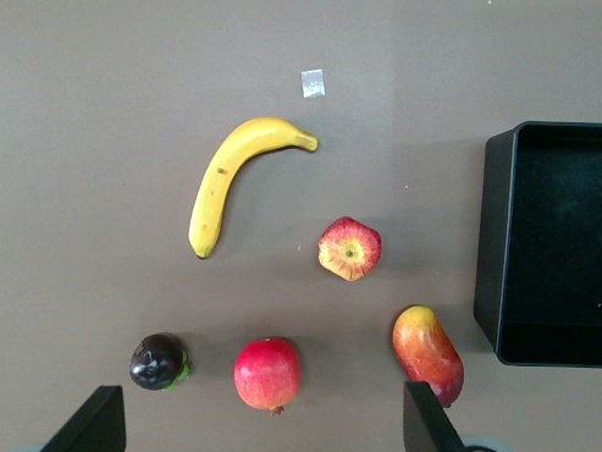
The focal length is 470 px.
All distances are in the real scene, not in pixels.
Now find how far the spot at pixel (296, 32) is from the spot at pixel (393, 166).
approx. 0.188 meters
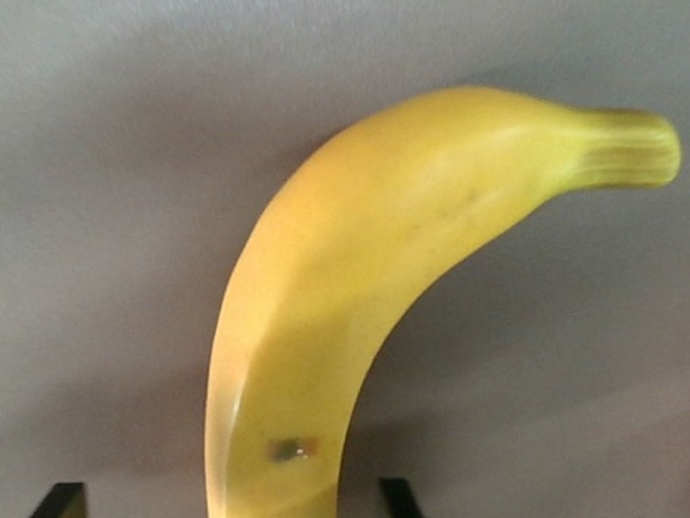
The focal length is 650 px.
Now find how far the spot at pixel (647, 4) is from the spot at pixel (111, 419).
approx. 0.171 meters
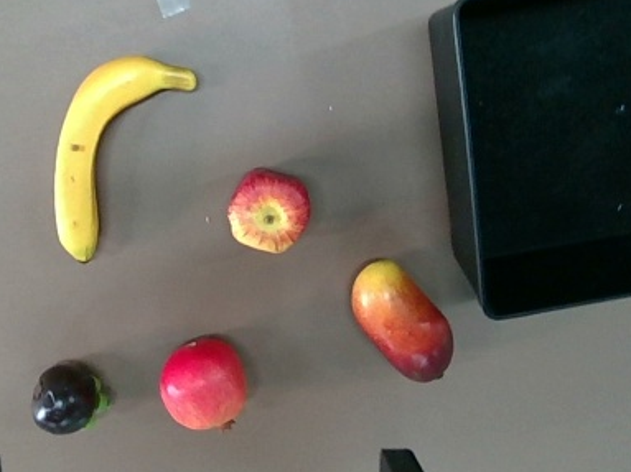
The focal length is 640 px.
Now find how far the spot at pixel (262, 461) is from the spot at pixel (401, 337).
approx. 0.207 meters
